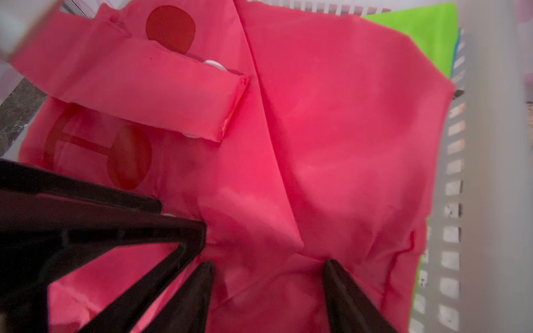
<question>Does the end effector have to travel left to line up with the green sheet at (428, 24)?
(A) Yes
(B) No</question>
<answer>(B) No</answer>
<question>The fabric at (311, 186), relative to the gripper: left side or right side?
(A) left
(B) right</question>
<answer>(B) right</answer>
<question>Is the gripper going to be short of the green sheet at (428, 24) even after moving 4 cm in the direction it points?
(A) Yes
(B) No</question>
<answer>(A) Yes</answer>
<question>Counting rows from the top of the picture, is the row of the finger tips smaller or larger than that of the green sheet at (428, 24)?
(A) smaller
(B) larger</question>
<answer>(B) larger</answer>
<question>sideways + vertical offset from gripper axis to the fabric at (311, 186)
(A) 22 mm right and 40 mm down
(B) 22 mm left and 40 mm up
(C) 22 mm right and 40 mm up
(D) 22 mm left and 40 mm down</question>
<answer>(C) 22 mm right and 40 mm up</answer>
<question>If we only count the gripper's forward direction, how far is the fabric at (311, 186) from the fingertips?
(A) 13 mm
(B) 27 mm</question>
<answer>(A) 13 mm</answer>
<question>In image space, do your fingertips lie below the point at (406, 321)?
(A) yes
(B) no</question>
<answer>(B) no</answer>
